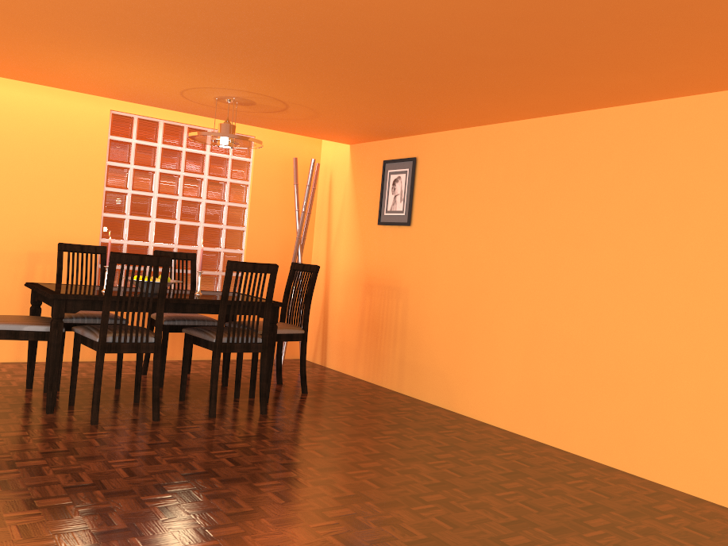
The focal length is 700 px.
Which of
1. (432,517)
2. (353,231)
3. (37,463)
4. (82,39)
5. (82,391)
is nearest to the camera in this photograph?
(432,517)

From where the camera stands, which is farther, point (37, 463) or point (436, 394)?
point (436, 394)

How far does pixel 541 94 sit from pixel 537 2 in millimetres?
1175

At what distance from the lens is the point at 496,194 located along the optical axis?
13.2 ft

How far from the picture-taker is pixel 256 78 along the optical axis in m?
3.48

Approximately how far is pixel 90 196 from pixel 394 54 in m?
2.73

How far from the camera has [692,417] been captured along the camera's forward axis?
3005 millimetres

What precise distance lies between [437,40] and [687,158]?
129cm

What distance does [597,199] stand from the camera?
136 inches

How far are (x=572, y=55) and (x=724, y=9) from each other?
64cm

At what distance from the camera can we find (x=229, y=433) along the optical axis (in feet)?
10.8

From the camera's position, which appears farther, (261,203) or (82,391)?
(261,203)

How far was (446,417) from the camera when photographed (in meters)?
4.07

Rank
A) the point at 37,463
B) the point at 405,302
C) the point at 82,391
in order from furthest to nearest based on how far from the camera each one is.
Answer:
the point at 405,302
the point at 82,391
the point at 37,463

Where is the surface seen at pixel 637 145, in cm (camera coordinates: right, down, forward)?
(128, -60, 330)

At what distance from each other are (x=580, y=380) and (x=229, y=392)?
79.4 inches

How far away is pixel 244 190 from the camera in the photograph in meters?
5.36

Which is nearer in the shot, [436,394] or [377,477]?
[377,477]

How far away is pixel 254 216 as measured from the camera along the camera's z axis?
17.7 ft

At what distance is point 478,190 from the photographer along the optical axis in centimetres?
416

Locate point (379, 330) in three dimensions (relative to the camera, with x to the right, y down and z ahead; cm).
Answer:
(11, 40, 489)

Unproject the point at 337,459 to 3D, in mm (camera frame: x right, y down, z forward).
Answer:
(-117, 803, 3048)

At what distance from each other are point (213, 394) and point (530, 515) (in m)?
1.72
